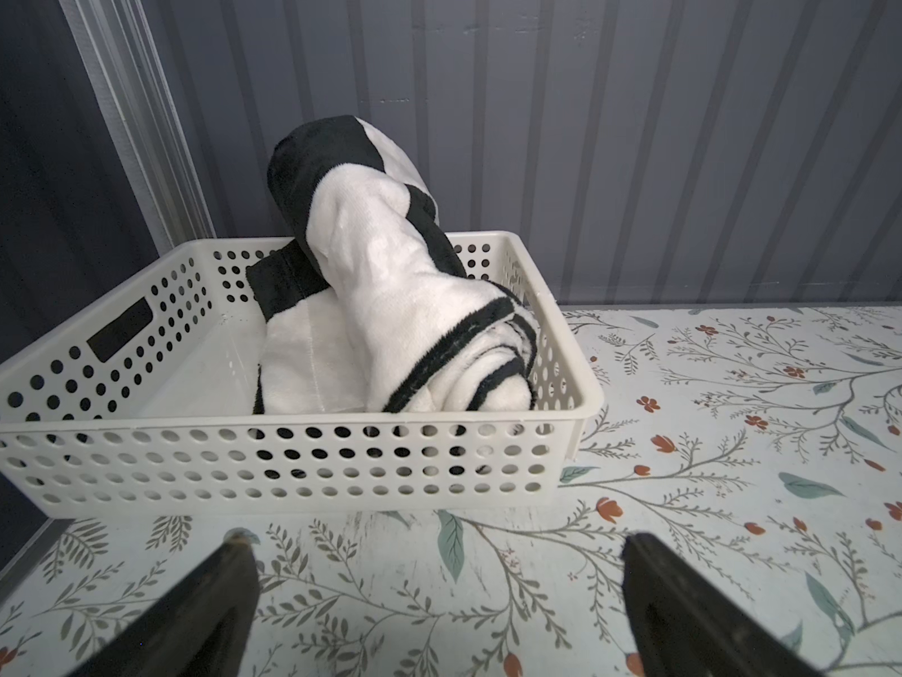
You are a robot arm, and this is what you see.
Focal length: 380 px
- What lateral offset separates the cream perforated basket at [270, 463] from the gripper's fingertips? A rough figure will do.
- From here, 86 mm to the left.
- Horizontally speaking, is the pillowcase at [381, 304] right of the tool tip? (Y/N)
- N
- How far ahead along the tool axis is the pillowcase at [381, 304] from the TCP? A rough figure will do.
- 111 mm forward.
- The pillowcase at [381, 304]: how far above or below the gripper axis, as the wrist camera sees it? A rough figure will do.
- Around 17 mm up, I think.
